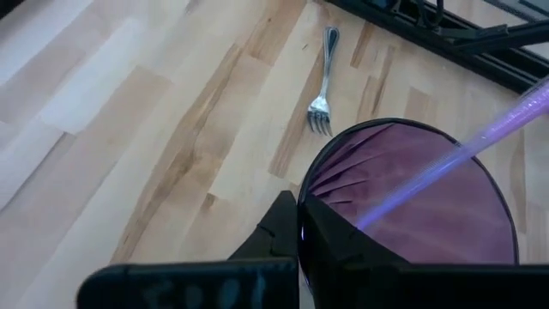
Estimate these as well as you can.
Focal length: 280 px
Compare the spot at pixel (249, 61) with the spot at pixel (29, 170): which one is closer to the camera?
spot at pixel (29, 170)

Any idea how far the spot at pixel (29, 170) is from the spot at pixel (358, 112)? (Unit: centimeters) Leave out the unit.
33.6

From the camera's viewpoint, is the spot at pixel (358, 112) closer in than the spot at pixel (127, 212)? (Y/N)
N.

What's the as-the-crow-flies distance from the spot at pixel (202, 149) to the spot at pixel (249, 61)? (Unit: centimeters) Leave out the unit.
12.6

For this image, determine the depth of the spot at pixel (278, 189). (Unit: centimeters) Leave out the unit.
27.9

